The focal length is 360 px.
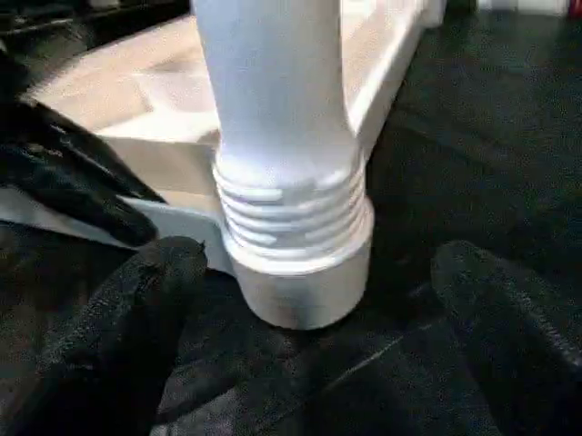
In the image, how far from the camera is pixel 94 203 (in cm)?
17.6

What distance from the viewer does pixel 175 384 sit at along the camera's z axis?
6.32 inches

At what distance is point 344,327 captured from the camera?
172mm

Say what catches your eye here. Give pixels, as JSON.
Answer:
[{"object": "corner socket", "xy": [301, 272]}]
